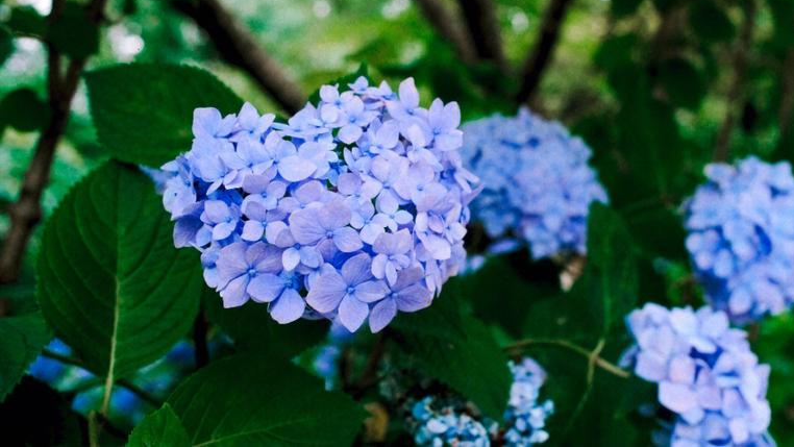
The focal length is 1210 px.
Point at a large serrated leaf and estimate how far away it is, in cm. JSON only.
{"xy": [115, 272], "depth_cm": 64.3}
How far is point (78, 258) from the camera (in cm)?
64.2
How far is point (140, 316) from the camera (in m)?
0.645
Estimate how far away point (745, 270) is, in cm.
81.1
